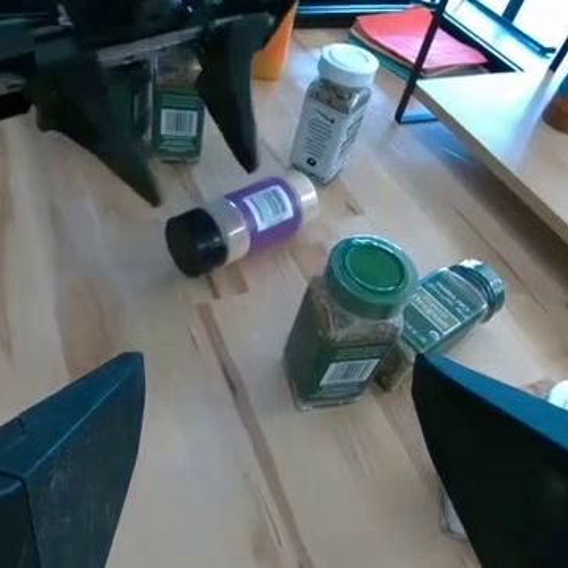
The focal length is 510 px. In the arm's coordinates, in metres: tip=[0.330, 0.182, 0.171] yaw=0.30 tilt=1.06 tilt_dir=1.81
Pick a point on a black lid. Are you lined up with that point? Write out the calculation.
Black lid: pixel (198, 245)
Going straight down, the gripper lands at: (213, 564)
Gap right in the picture ≈ -0.018 m
Gap up in the picture ≈ 0.167 m
Picture right, in the arm's axes = (cos(yaw), sin(yaw)) = (cos(0.30), sin(0.30)) = (0.955, 0.296)
Picture up, in the arm's axes = (-sin(yaw), cos(yaw)) = (-0.296, 0.955)
Move = gap right · picture right + gap up · picture up = -0.018 · (0.955, 0.296) + 0.167 · (-0.296, 0.955) = (-0.067, 0.154) m
Goal = tip + move = (0.330, 0.182) + (-0.067, 0.154) = (0.263, 0.336) m
Length of the move = √((-0.067)² + 0.154²) = 0.168 m
Lined up (within 0.02 m)? 0.168 ≥ 0.02, so no
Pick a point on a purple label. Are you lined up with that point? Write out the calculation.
Purple label: pixel (267, 202)
Going straight down, the gripper lands at: (213, 564)
Gap right in the picture ≈ 0.026 m
Gap up in the picture ≈ 0.206 m
Picture right, in the arm's axes = (cos(yaw), sin(yaw)) = (cos(0.30), sin(0.30)) = (0.955, 0.296)
Picture up, in the arm's axes = (-sin(yaw), cos(yaw)) = (-0.296, 0.955)
Move = gap right · picture right + gap up · picture up = 0.026 · (0.955, 0.296) + 0.206 · (-0.296, 0.955) = (-0.036, 0.204) m
Goal = tip + move = (0.330, 0.182) + (-0.036, 0.204) = (0.294, 0.386) m
Length of the move = √((-0.036)² + 0.204²) = 0.207 m
Lined up (within 0.02 m)? 0.207 ≥ 0.02, so no
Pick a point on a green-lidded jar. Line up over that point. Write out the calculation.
Green-lidded jar: pixel (347, 322)
Going straight down, the gripper lands at: (213, 564)
Gap right in the picture ≈ 0.057 m
Gap up in the picture ≈ 0.091 m
Picture right, in the arm's axes = (cos(yaw), sin(yaw)) = (cos(0.30), sin(0.30)) = (0.955, 0.296)
Picture up, in the arm's axes = (-sin(yaw), cos(yaw)) = (-0.296, 0.955)
Move = gap right · picture right + gap up · picture up = 0.057 · (0.955, 0.296) + 0.091 · (-0.296, 0.955) = (0.027, 0.104) m
Goal = tip + move = (0.330, 0.182) + (0.027, 0.104) = (0.357, 0.286) m
Length of the move = √(0.027² + 0.104²) = 0.107 m
Lined up before moving (within 0.02 m)? 0.107 ≥ 0.02, so no
